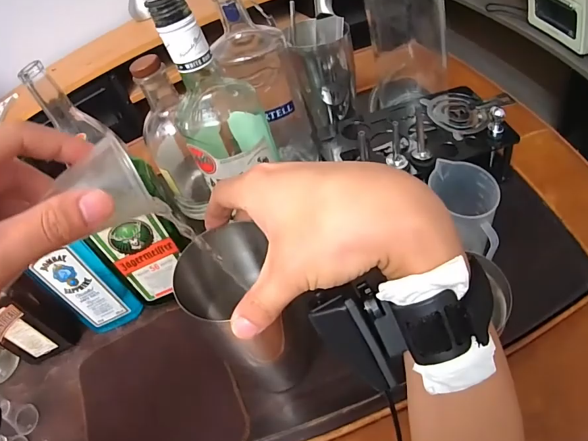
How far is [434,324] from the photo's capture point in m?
0.177

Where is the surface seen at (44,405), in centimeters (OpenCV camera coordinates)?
(-29.1, 22.0, 38.0)

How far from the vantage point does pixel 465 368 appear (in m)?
0.182

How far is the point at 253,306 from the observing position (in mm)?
222

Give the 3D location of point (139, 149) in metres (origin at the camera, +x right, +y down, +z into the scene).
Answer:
(-0.188, -0.093, 0.476)

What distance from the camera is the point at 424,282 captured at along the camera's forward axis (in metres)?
0.177

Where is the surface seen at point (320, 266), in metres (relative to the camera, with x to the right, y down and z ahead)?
(0.013, 0.021, 0.193)

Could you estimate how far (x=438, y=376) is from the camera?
7.40 inches

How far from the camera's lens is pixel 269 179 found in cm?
21.1

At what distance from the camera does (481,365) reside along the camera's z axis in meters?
0.180

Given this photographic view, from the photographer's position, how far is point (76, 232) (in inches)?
5.91

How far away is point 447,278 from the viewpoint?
6.82 inches
